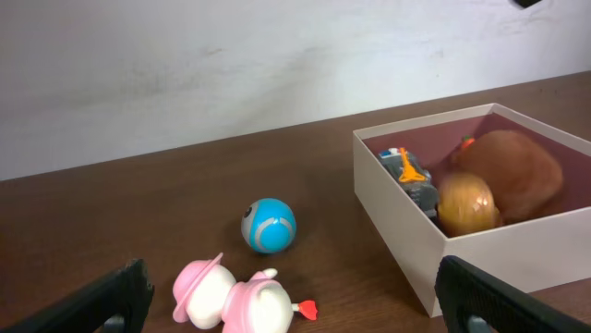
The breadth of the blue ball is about 5.6 centimetres.
